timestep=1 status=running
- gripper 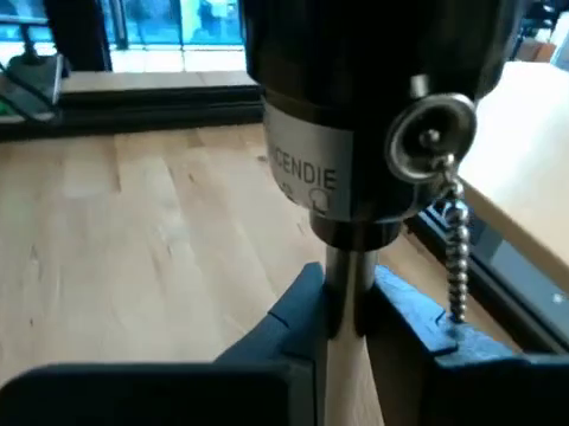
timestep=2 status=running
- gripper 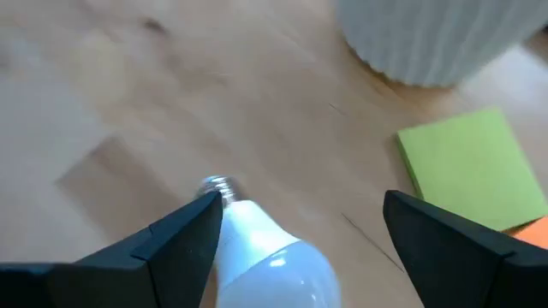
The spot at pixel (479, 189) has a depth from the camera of 178 mm.
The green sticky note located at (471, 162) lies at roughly 183 mm from the camera.
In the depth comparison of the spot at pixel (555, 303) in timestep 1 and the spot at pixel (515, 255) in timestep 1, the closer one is the spot at pixel (555, 303) in timestep 1.
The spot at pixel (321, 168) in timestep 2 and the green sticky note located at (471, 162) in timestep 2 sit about 100 mm from each other.
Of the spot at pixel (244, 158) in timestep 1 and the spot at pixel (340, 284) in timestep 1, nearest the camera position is the spot at pixel (340, 284) in timestep 1.
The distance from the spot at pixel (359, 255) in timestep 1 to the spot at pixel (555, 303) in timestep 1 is 335 mm.
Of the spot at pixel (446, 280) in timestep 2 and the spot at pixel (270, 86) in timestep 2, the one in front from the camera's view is the spot at pixel (446, 280) in timestep 2.
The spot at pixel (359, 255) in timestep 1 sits 81 mm from the camera.
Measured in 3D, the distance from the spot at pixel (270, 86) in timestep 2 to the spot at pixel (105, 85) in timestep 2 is 111 mm.
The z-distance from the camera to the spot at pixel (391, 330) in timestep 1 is 73 mm.
